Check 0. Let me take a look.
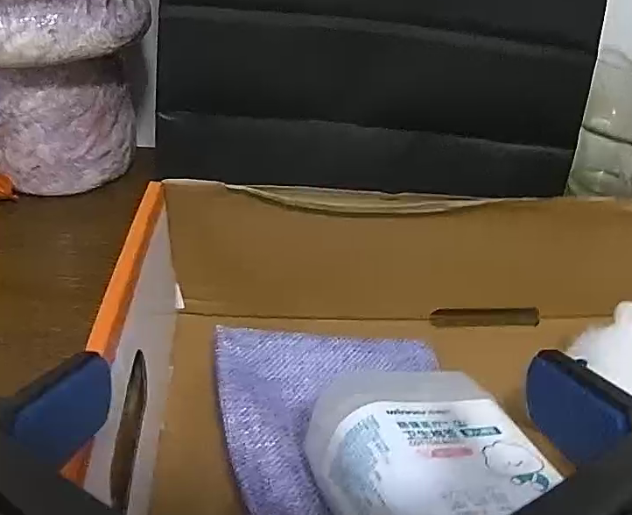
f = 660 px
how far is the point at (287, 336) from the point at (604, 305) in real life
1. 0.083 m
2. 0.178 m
2
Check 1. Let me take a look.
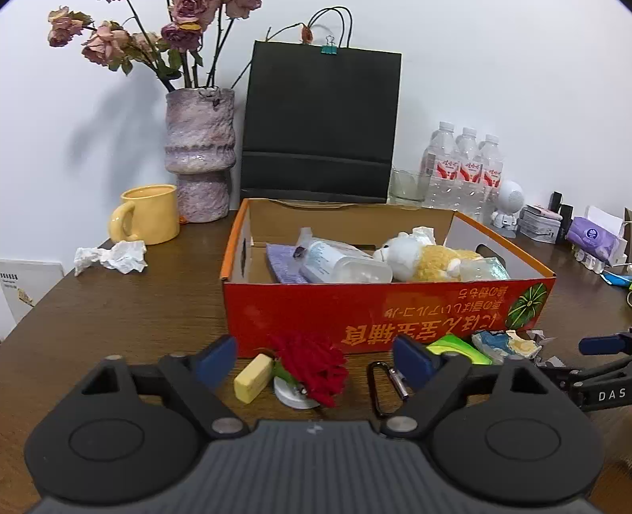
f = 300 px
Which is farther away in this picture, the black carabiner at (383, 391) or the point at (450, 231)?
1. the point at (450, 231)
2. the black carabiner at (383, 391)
1
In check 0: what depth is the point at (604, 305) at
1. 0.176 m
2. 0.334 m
2
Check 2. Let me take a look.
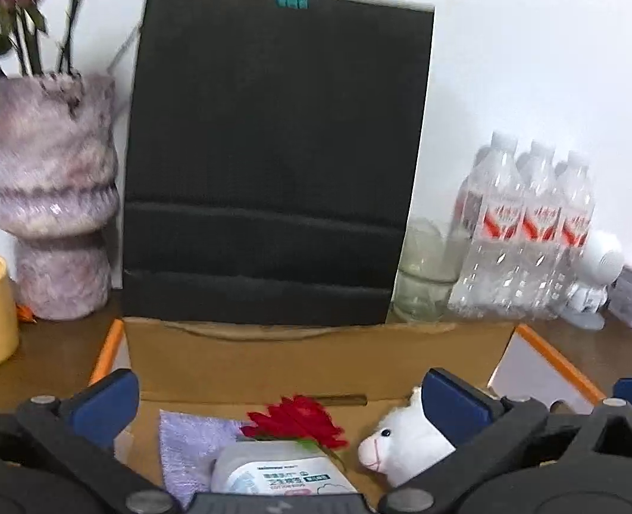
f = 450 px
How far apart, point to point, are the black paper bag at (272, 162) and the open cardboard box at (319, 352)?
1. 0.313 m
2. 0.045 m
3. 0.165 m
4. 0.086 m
3
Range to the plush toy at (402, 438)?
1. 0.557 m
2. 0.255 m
2
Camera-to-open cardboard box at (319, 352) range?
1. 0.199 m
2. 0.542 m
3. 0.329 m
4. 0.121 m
3
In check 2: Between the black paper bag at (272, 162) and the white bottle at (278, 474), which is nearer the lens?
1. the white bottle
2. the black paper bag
1
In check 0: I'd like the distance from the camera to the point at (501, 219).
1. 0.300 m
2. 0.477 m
1
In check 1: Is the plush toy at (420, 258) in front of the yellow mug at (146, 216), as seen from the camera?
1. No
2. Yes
2
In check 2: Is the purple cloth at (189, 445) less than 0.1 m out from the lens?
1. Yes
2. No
2
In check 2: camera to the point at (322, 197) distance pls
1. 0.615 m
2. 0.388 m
2
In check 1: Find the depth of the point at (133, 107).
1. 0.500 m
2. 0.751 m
1
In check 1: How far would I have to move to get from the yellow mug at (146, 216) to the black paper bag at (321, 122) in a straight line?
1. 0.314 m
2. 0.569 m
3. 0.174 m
1
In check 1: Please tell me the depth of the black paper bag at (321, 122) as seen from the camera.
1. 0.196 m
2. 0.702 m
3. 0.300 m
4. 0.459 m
4
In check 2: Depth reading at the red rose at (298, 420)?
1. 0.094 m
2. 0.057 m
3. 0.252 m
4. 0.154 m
3
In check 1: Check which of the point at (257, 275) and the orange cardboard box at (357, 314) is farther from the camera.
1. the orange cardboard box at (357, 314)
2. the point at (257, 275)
2
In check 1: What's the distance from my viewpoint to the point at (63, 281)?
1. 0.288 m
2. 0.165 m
1
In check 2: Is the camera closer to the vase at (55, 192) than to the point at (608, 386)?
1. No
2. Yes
2
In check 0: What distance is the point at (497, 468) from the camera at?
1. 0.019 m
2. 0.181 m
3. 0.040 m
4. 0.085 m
2
